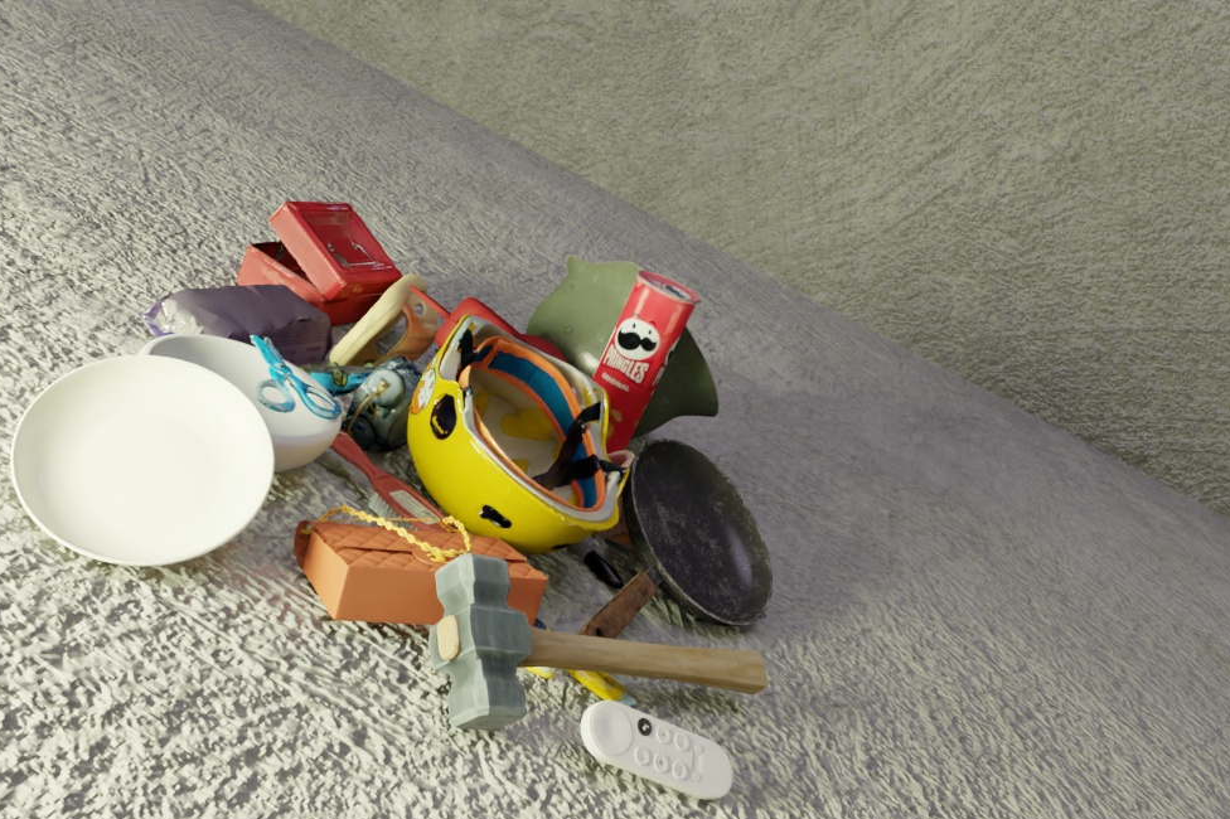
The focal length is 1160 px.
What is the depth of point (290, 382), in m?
1.006
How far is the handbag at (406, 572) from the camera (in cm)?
91.1
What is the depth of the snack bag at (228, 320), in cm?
118.2
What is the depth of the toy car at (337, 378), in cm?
115.4
